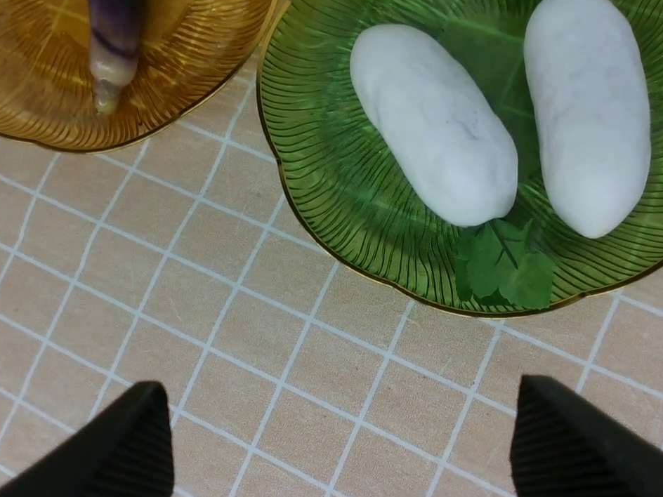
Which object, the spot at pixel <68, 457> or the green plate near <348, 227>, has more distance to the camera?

The green plate near <348, 227> lies farther out.

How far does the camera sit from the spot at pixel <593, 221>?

Roughly 31.7 cm.

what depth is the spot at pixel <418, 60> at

32.5 cm.

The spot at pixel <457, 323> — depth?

Roughly 34.9 cm.

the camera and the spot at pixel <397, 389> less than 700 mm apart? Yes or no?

Yes.

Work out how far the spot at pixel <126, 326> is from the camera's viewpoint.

Depth: 37.2 cm.

